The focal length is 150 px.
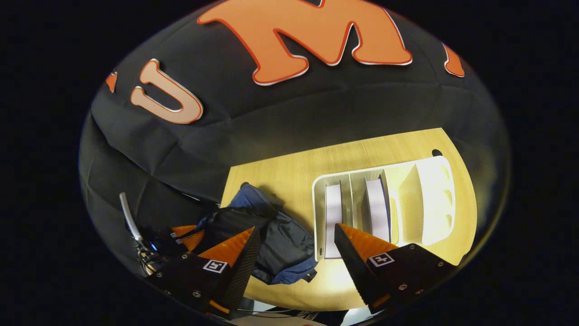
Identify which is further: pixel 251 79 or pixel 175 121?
pixel 175 121

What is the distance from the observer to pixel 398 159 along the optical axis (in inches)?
16.64

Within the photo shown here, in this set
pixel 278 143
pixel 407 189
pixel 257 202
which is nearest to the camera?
pixel 407 189

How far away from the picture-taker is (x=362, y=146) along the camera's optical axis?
1.679 ft

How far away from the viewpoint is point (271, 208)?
16.77 inches

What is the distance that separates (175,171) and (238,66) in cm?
53.3

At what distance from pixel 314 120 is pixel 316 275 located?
56.1 centimetres

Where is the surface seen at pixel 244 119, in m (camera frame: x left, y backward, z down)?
(0.134, -0.396, -0.157)

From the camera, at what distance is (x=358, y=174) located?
11.85 inches

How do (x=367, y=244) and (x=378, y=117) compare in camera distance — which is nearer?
(x=367, y=244)

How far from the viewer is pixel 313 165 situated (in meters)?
0.557

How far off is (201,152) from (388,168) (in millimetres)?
626

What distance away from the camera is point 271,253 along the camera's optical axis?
1.279 ft

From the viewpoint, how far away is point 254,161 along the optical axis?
0.673 meters

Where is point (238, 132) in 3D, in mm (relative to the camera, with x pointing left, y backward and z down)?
(173, -456, -129)

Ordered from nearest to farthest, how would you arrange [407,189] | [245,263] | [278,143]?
[245,263]
[407,189]
[278,143]

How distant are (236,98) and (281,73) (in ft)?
0.440

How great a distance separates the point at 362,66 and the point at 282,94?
20.7 centimetres

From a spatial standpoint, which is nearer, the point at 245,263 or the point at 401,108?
the point at 245,263

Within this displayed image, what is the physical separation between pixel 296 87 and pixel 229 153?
0.409m

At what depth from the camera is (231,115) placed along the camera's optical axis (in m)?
0.371

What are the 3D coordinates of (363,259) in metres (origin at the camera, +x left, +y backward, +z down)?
(-0.050, -0.070, 0.071)

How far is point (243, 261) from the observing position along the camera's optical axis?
0.272 ft
